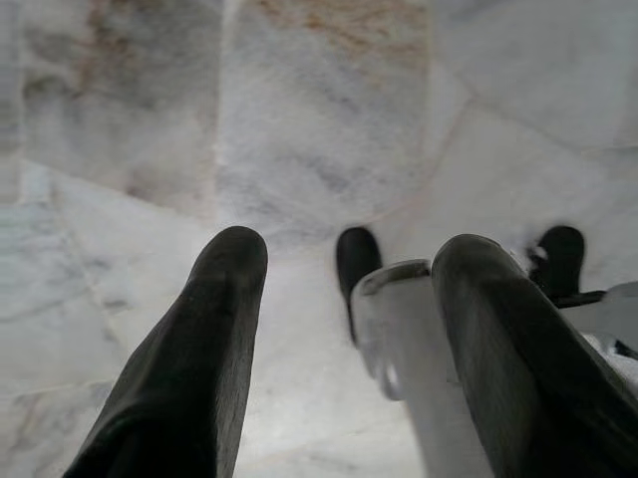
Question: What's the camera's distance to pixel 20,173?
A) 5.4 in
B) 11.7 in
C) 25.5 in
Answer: C

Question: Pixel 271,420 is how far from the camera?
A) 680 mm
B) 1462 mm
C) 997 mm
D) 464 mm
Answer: A

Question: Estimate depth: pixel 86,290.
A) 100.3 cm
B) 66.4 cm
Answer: B

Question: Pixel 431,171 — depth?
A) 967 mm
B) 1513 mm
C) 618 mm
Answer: C

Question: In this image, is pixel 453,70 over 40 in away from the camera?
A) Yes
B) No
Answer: B

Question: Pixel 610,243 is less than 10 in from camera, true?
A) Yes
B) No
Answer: B

